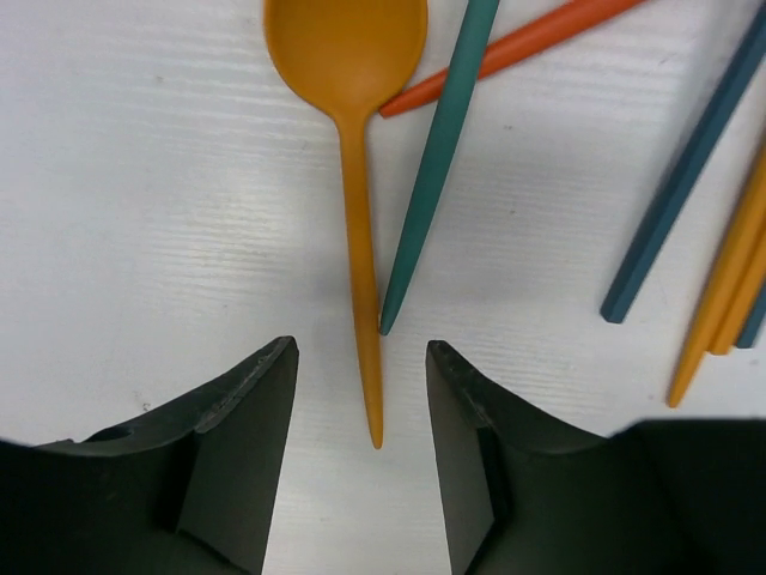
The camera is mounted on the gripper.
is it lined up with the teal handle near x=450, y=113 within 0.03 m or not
no

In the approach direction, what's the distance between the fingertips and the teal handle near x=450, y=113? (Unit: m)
The teal handle near x=450, y=113: 0.041 m.

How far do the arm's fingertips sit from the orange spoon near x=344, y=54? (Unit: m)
The orange spoon near x=344, y=54 is 0.085 m away.

